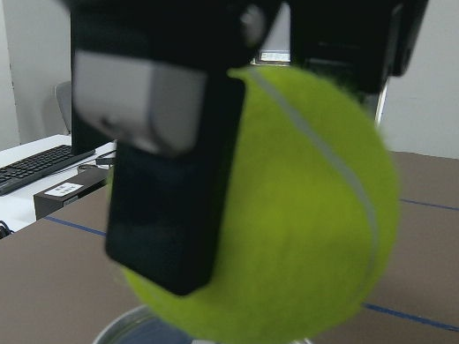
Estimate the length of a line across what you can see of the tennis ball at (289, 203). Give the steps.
Actual size ≈ 7.0 cm
Edges: (214, 341), (349, 96)
Apparent size = √((349 - 214)² + (341 - 96)²) = 280 px
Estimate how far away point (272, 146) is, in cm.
9.3
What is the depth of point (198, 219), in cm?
7.9
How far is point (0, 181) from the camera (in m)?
1.11
